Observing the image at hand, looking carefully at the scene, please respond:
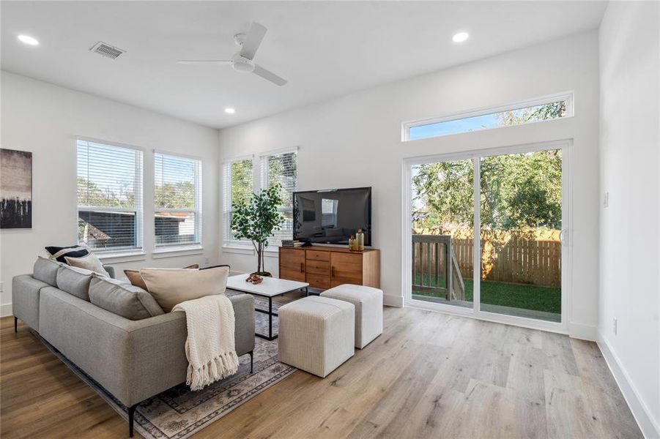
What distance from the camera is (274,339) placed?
2977mm

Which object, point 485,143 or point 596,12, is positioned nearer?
point 596,12

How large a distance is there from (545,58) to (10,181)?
20.4 ft

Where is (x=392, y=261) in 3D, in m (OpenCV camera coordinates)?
(0.84, 0.57, 4.16)

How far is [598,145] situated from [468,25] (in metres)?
1.67

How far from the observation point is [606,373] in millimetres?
2340

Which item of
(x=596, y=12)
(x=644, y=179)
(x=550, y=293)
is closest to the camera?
(x=644, y=179)

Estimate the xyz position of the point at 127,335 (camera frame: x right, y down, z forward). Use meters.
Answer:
(-1.03, 0.59, 1.58)

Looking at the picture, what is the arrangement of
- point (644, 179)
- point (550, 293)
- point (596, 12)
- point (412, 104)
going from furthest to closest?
point (412, 104) → point (550, 293) → point (596, 12) → point (644, 179)

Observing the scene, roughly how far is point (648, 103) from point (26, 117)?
19.7 feet

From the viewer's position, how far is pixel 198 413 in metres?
1.84

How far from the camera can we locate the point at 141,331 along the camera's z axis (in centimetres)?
163

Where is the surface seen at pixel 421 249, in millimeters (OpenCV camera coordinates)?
(1206, 400, 4086)

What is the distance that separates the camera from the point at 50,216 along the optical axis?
4.07 m

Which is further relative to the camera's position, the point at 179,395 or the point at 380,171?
the point at 380,171

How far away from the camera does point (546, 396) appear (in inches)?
81.1

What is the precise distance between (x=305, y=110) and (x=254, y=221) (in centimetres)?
217

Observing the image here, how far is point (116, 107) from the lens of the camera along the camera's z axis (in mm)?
4750

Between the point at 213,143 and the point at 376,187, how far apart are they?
12.1 ft

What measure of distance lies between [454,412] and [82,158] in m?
5.36

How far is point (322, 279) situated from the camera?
431cm

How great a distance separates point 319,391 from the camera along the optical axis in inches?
82.6

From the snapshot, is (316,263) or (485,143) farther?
(316,263)
